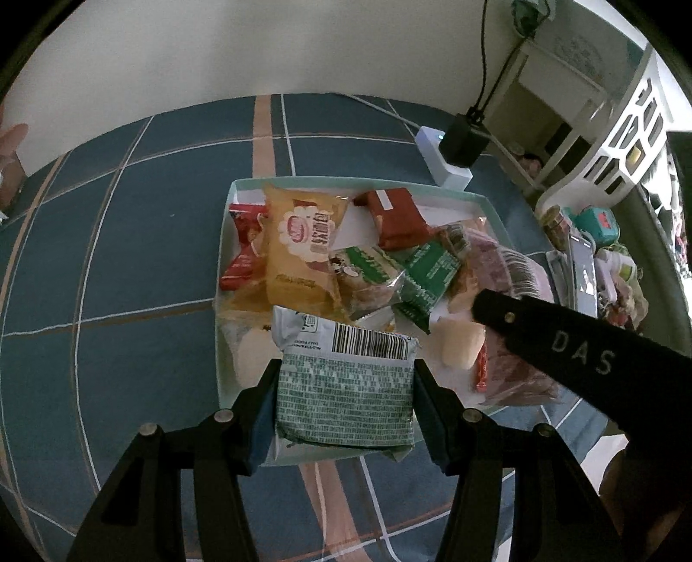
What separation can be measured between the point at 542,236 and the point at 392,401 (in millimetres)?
414

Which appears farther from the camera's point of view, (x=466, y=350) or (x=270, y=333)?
(x=466, y=350)

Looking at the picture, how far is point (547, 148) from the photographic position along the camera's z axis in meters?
0.552

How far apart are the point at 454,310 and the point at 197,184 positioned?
0.296 meters

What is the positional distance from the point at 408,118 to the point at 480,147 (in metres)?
0.195

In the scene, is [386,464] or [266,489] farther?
[386,464]

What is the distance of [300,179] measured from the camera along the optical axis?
9.23 inches

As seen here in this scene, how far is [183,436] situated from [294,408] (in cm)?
4.3

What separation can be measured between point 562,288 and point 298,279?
0.379m

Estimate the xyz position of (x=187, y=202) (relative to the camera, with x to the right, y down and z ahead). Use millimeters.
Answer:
(-164, -99, 231)

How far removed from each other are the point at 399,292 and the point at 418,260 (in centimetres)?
4.9

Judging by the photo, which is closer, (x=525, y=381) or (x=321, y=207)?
(x=525, y=381)

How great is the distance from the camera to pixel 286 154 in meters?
0.286

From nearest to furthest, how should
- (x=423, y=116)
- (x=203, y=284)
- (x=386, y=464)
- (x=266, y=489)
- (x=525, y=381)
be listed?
1. (x=525, y=381)
2. (x=266, y=489)
3. (x=386, y=464)
4. (x=203, y=284)
5. (x=423, y=116)

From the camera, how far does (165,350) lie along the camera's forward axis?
0.172 m

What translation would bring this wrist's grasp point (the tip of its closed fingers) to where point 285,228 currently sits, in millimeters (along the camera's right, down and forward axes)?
(-32, -72, 9)

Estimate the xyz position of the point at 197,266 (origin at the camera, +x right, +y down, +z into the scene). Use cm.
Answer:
(-12.7, -2.7, 20.6)

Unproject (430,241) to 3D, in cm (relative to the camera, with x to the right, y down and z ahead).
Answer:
(8.0, -5.1, 23.1)

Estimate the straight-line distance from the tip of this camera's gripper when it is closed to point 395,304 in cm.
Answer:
9.5

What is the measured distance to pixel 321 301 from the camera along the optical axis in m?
0.137

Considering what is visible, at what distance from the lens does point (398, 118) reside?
38.2cm

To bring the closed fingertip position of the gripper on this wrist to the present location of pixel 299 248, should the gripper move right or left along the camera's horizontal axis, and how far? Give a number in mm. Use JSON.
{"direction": "left", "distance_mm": 23}

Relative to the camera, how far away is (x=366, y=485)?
0.161 m

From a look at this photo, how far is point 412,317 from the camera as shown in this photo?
0.691 feet

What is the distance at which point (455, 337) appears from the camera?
0.197m

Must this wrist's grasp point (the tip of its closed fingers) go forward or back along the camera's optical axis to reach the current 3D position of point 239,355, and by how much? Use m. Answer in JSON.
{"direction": "forward", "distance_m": 0.021}

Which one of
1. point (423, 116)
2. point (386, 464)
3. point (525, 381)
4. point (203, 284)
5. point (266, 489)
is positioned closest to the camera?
point (525, 381)
